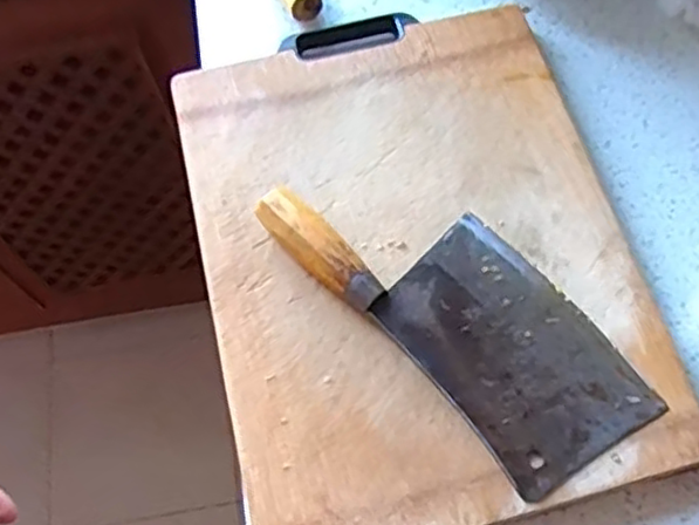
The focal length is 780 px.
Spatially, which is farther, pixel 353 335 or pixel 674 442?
pixel 353 335

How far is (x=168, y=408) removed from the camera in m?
1.310

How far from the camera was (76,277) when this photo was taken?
3.882 feet

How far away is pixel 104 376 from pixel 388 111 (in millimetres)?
929

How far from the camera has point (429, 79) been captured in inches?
23.01

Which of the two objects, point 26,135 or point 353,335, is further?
point 26,135

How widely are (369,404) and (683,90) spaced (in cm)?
35.1

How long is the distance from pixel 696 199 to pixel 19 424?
45.82 inches

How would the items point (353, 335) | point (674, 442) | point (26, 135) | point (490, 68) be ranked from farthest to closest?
point (26, 135), point (490, 68), point (353, 335), point (674, 442)

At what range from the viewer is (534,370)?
468 mm

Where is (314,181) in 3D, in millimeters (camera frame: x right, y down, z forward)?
(-24, -57, 550)

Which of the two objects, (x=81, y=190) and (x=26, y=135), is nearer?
(x=26, y=135)

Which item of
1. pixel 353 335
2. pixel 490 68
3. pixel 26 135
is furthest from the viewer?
pixel 26 135

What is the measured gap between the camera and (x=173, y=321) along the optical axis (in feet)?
4.459

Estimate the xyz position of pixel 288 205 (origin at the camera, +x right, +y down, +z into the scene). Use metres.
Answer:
(-0.039, -0.037, 0.510)

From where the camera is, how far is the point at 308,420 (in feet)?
1.548

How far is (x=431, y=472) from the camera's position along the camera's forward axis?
1.477 feet

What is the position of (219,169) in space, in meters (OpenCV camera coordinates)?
(-0.091, -0.065, 0.560)

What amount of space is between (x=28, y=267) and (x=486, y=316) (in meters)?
0.856

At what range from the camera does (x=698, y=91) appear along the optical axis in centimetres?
58.6

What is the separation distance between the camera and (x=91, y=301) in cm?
129.8

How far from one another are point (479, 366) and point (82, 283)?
2.878 feet

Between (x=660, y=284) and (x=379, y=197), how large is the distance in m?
0.202
